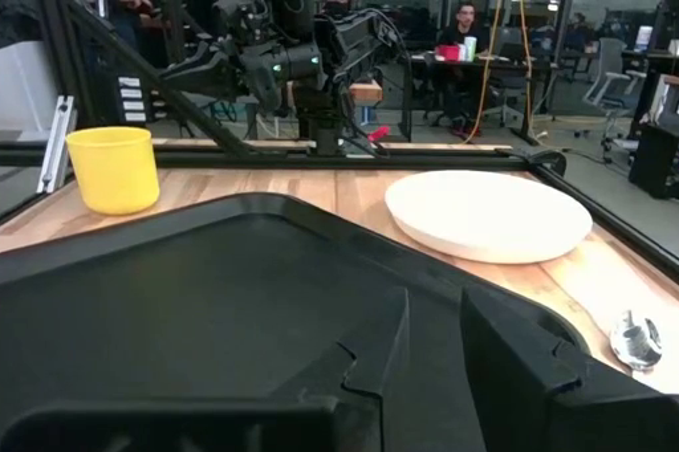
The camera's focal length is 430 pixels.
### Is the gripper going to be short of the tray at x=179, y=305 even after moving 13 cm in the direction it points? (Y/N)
Y

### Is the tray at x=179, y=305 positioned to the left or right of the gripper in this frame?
For the tray at x=179, y=305, it's left.

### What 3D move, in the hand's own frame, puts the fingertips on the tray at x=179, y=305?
Go 20.5 cm left, 13.1 cm down and 23.3 cm forward.

